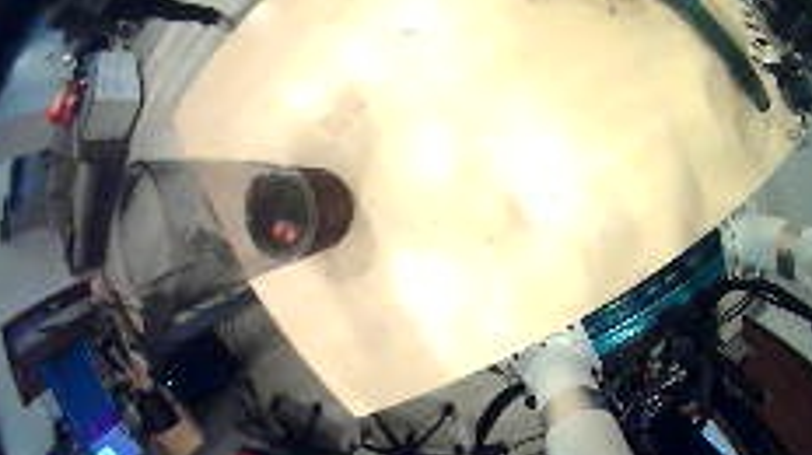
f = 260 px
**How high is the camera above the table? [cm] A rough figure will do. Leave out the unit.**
35

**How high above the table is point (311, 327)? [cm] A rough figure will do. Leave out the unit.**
0

